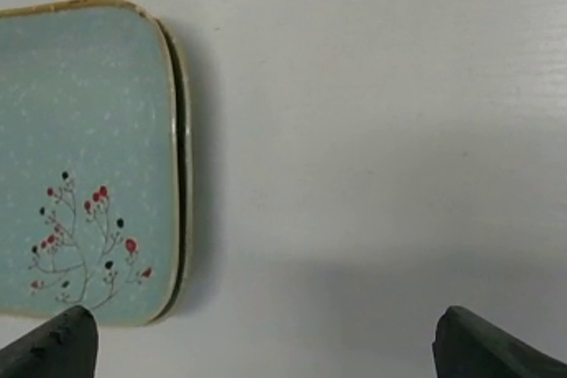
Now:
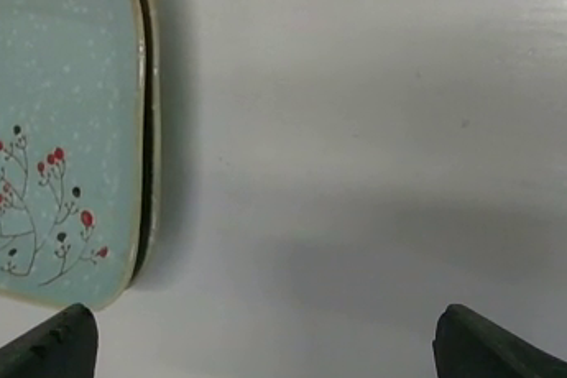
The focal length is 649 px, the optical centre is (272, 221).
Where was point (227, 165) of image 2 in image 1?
[251, 191]
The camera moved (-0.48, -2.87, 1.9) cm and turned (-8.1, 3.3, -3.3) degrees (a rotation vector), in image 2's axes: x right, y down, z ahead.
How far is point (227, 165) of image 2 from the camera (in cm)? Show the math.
In image 1: (251, 191)
Lens distortion: small
Corrected for the turn = (251, 191) rotated by (8.1, -3.3, 3.3) degrees = (217, 95)
Parallax in y = 95 - 165 = -70 px
Pixels from centre = 95 - 221 = -126 px
Depth = (focal length * move down - pixels from centre * move ahead) / parallax = (649 * (-2.87) - (-126) * 1.9) / (-70) = (-1862.63 - (-239.4)) / (-70) = -1623.23 / (-70) = 23.2 cm
